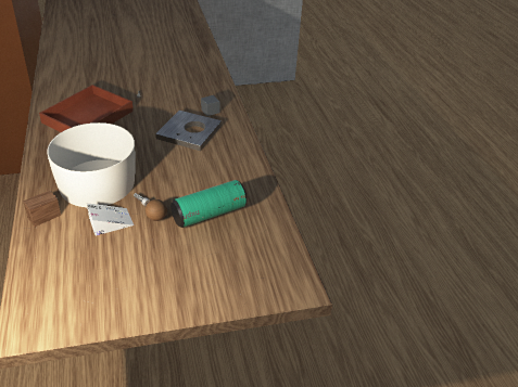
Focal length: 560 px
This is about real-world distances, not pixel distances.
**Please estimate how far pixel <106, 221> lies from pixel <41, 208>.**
12.2 cm.

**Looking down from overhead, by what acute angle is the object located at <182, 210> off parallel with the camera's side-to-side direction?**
30 deg.

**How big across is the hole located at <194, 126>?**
4.8 cm.

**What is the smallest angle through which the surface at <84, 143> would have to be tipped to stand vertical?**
5 deg.

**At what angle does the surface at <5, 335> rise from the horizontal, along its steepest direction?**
0 deg.

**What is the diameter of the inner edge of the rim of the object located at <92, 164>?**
15.8 cm.

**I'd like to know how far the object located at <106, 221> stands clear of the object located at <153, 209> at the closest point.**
2.8 cm.

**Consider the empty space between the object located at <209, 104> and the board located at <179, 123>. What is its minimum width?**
2.3 cm.

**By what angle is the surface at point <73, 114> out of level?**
0 deg.

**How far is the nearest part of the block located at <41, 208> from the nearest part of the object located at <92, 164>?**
2.1 cm.

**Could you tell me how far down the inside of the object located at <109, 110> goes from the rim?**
2.4 cm.

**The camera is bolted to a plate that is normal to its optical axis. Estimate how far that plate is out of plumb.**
40 deg.

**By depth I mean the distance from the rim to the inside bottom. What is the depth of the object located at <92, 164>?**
8.6 cm.

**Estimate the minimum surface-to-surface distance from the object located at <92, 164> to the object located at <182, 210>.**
10.5 cm.

